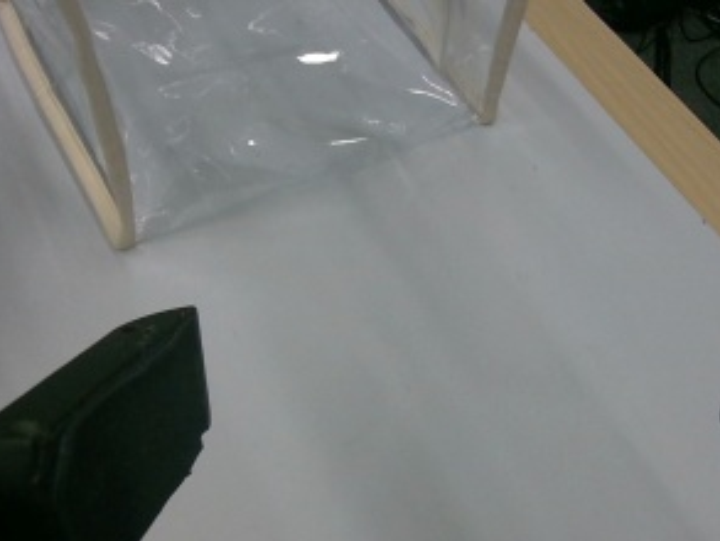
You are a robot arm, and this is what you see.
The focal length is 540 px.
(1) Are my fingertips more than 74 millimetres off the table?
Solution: Yes
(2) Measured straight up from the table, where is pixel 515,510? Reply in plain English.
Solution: Its height is 0 millimetres.
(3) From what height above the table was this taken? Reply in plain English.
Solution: It's 258 millimetres up.
